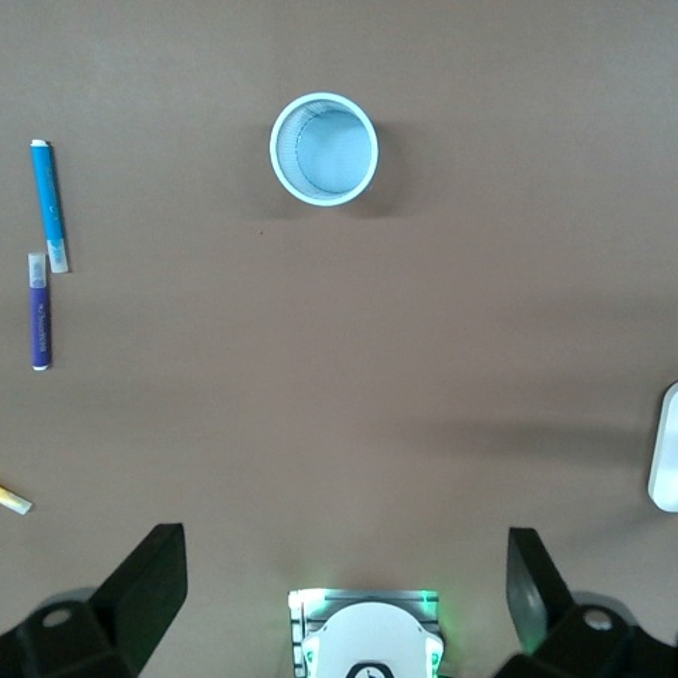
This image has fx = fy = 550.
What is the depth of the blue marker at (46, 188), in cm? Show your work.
Physical size ≈ 13.2 cm
Endpoints: (39, 140), (59, 272)
Size in pixels = √((59 - 39)² + (272 - 140)²) = 134 px
Depth = focal length × physical size / size in pixels = 550 × 13.2 / 134 = 54.2 cm
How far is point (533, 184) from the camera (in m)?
0.551
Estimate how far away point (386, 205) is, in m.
0.559
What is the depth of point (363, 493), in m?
0.666
